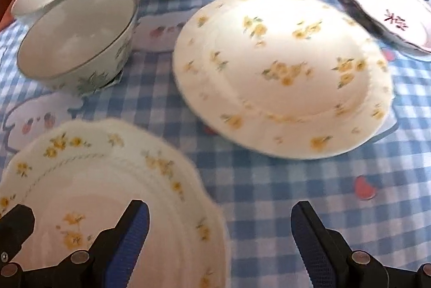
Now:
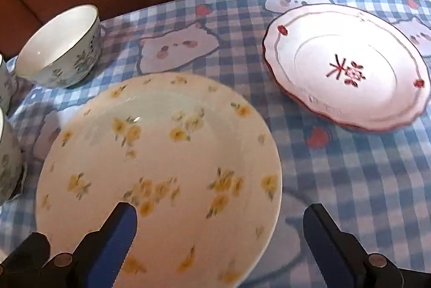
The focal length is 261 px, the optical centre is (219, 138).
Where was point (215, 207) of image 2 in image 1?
[344, 81]
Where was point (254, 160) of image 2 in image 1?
[367, 50]
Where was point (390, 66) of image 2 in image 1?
[422, 24]
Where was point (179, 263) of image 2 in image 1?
[333, 114]
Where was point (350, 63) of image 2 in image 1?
[397, 17]
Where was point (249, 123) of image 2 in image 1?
[356, 30]
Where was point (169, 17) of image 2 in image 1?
out of view
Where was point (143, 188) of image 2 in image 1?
[279, 68]
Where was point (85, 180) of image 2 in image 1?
[222, 58]
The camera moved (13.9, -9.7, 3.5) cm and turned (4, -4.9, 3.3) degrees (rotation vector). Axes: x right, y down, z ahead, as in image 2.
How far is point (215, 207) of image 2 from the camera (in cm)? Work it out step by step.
Match in image 1: (344, 81)
Lens distortion: too large to triangulate
Depth ≈ 18.5 cm
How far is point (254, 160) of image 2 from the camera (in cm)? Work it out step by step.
Match in image 1: (367, 50)
Lens distortion: too large to triangulate
Depth ≈ 17.9 cm
